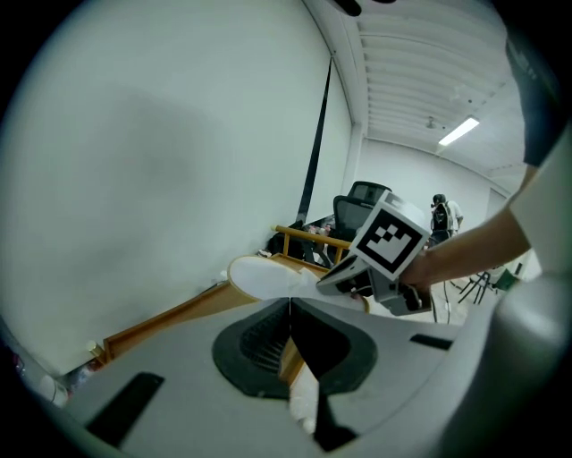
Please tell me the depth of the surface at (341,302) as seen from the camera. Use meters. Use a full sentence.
The camera sees the surface at (341,302) at a depth of 0.203 m.
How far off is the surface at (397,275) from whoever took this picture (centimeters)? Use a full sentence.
Looking through the camera, the surface at (397,275) is about 11.4 cm away.
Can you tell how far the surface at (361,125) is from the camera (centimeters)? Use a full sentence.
Seen from the camera, the surface at (361,125) lies at a depth of 214.3 cm.
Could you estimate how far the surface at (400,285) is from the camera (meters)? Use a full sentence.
The distance from the camera to the surface at (400,285) is 0.135 m.
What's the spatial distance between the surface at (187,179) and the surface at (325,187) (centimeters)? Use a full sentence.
A straight line from the surface at (187,179) to the surface at (325,187) would be 153.4 cm long.
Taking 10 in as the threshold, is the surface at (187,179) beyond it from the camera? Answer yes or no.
yes
